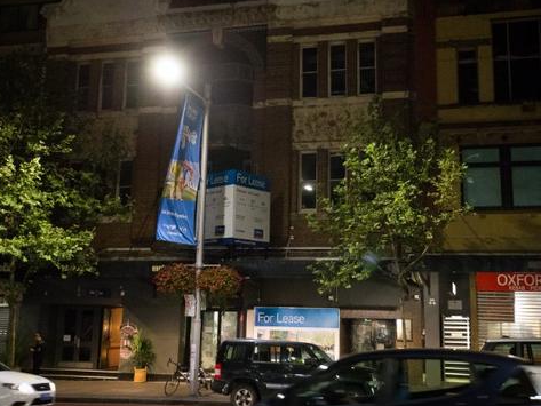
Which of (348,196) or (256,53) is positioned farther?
(256,53)

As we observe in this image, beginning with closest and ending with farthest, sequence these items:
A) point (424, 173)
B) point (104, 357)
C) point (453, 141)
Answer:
1. point (424, 173)
2. point (453, 141)
3. point (104, 357)

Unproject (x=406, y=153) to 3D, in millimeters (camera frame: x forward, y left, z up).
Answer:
(18246, -3821, 1381)

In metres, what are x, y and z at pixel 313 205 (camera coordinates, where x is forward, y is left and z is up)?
(23.23, -1.55, -0.08)

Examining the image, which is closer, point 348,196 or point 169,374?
point 348,196

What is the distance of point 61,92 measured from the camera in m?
25.3

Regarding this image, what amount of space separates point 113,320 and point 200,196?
8.88 metres

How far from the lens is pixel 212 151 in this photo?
24.6 m

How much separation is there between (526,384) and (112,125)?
21.7 m

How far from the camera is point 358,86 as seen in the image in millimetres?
23589

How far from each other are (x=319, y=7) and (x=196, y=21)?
4847mm

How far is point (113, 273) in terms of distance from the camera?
76.4 ft

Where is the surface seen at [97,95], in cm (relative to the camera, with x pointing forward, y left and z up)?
(2632, 698, 435)

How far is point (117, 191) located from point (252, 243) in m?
6.50

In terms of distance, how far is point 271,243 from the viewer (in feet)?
75.5

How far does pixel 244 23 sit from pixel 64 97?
7.61m

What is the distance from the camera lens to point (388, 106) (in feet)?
75.0

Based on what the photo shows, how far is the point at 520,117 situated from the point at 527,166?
5.25 feet

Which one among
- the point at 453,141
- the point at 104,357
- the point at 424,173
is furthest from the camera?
the point at 104,357

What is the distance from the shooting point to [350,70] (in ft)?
78.1

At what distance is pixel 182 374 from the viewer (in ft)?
64.4

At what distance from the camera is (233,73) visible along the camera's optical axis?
24729 millimetres

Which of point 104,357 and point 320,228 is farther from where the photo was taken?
point 104,357
